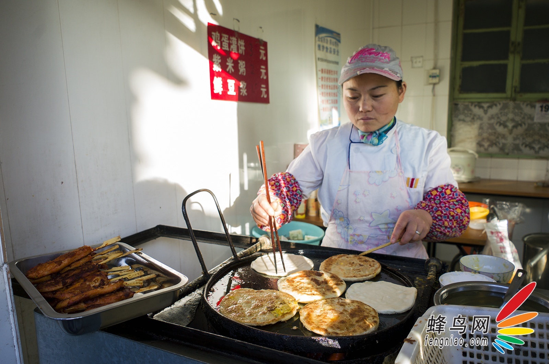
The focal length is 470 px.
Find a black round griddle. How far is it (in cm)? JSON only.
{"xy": [291, 327], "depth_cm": 107.0}
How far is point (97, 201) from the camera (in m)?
1.381
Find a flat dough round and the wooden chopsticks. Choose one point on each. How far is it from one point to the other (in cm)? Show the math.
Flat dough round: at (258, 306), depth: about 111.5 cm
Wooden chopsticks: at (268, 200), depth: about 134.7 cm
Difference across the image: about 24.6 cm
Depth difference = 134.7 - 111.5 = 23.2 cm
Distance = sqrt(difference across the image^2 + depth difference^2) = sqrt(24.6^2 + 23.2^2) = 33.8 cm
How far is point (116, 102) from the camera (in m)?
1.421
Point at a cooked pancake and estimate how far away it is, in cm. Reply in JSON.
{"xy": [339, 317], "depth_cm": 108.2}
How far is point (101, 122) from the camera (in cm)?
137.8
